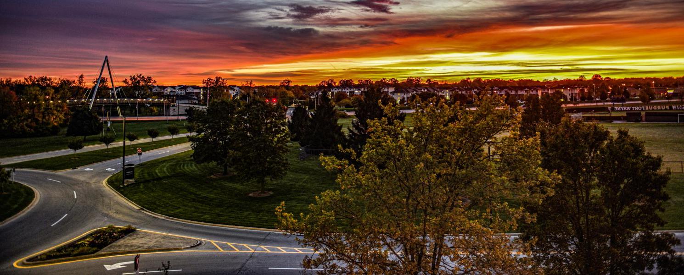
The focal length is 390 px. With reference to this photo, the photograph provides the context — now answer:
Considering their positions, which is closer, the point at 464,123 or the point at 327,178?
the point at 464,123

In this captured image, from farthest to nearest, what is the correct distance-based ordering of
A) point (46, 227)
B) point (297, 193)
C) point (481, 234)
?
point (297, 193)
point (46, 227)
point (481, 234)

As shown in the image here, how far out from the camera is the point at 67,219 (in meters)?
31.7

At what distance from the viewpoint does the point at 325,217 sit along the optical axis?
45.7ft

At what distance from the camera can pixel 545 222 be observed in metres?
16.1

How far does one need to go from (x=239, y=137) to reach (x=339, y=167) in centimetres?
2672

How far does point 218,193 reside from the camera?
39312mm

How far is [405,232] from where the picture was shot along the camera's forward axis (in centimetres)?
1283

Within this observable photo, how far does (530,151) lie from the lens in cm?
1384

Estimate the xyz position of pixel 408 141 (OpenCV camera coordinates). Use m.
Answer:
(2.49, 0.15, 14.73)

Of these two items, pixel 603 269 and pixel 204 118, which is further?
pixel 204 118

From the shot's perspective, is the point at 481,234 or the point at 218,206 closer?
the point at 481,234

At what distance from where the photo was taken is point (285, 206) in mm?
34781

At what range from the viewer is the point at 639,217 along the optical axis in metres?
15.2

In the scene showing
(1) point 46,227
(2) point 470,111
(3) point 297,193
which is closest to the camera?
(2) point 470,111

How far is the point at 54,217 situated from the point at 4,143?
57.3 metres

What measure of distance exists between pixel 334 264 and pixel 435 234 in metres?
3.59

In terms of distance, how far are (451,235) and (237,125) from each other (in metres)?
31.7

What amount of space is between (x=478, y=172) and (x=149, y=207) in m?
31.1

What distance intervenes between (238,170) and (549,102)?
33428 mm

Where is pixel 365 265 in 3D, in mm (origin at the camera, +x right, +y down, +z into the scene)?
(799, 4322, 13266)

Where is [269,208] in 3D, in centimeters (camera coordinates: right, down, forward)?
(-635, 623, 3422)

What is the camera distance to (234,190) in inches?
1597
